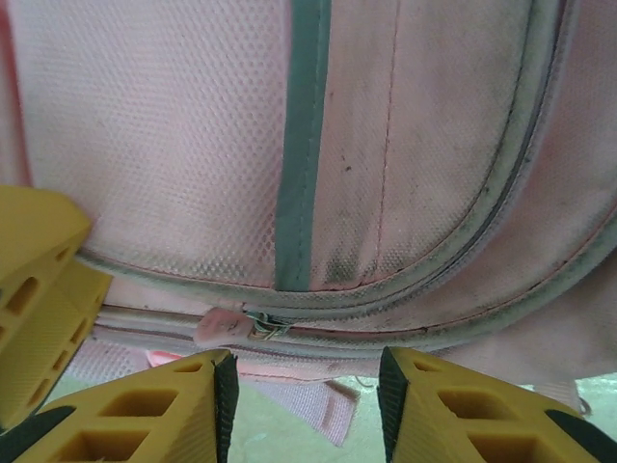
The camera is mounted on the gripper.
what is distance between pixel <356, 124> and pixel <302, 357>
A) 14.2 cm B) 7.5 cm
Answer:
B
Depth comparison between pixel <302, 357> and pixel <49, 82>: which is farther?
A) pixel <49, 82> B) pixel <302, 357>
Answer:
B
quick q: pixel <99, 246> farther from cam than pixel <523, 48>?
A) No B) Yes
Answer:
B
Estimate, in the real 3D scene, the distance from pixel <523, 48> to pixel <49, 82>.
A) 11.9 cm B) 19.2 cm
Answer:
A
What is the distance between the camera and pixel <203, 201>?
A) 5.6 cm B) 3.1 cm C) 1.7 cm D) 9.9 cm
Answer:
D
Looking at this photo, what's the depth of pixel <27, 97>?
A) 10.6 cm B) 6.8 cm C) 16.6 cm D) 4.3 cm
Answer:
A
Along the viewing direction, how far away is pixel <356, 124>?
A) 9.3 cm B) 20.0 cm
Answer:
A
